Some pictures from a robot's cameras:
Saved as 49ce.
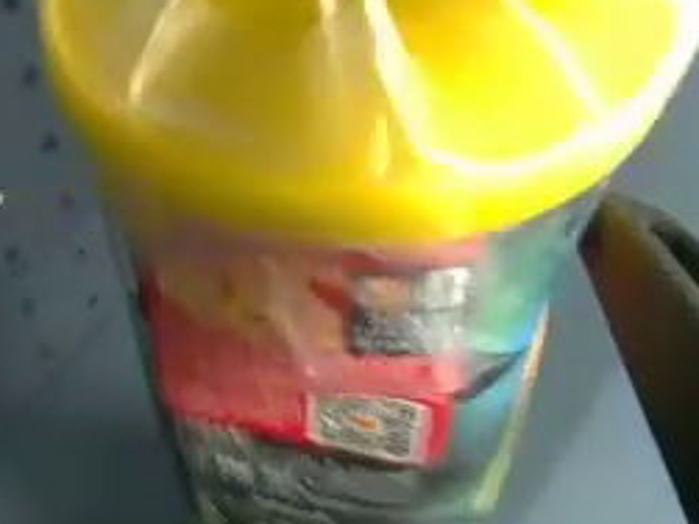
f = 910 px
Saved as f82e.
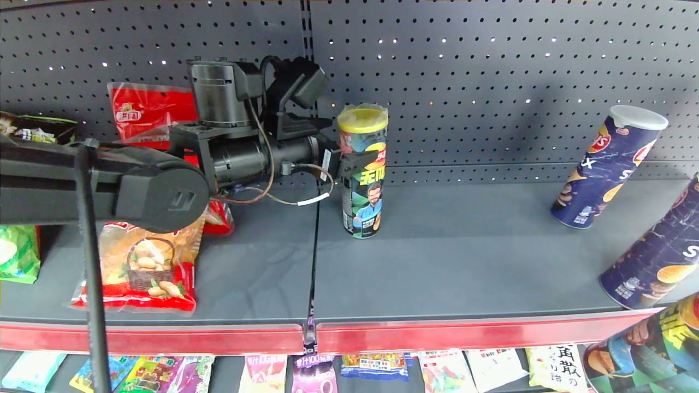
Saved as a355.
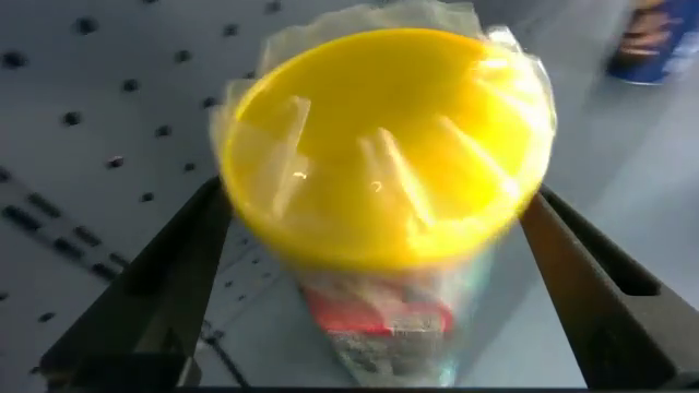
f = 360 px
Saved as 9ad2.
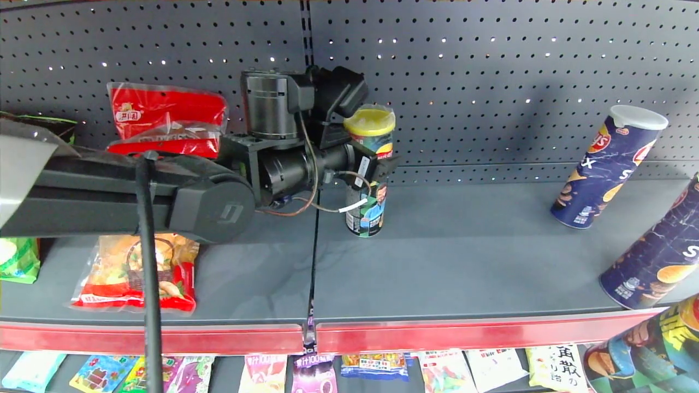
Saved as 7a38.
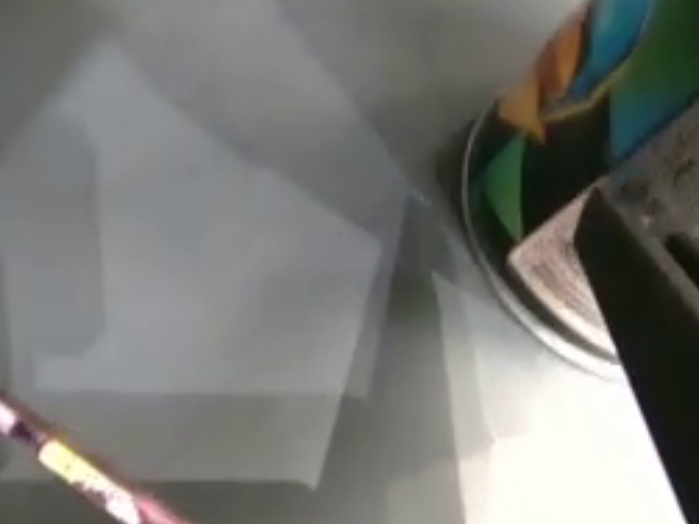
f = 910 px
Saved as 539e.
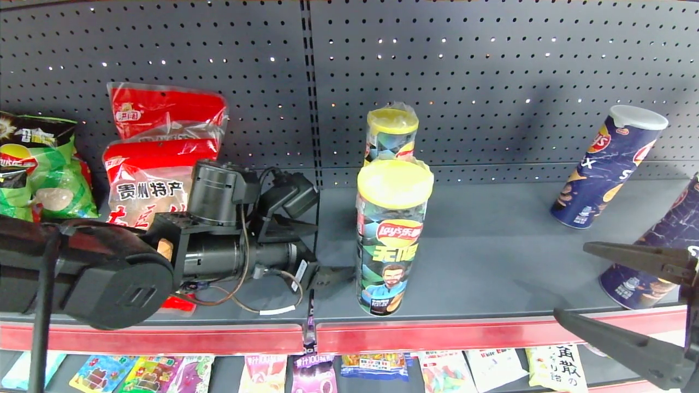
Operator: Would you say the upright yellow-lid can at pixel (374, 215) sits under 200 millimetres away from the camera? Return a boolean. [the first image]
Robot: True
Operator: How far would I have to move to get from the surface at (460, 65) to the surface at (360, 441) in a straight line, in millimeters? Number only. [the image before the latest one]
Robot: 79
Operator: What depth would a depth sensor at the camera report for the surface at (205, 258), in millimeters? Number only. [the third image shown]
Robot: 100
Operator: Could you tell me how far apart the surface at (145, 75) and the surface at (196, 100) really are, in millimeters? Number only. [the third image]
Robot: 26
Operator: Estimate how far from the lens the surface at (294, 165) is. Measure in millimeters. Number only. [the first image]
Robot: 93
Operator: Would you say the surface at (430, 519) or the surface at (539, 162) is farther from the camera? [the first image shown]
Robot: surface at (430, 519)
